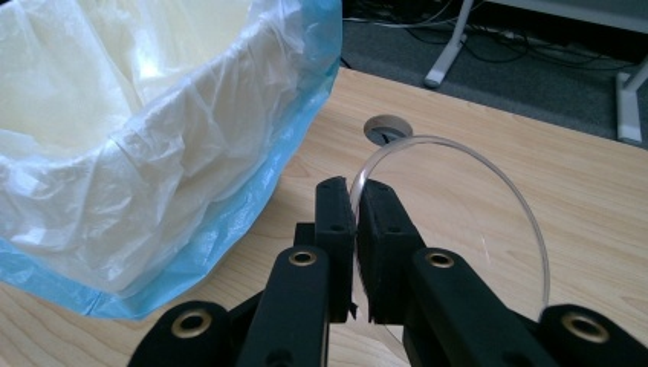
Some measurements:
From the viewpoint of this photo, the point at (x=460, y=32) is 154.2 cm away.
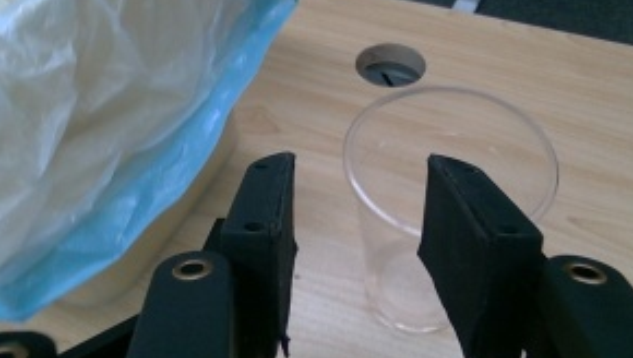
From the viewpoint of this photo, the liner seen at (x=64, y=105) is 13.9 cm away.
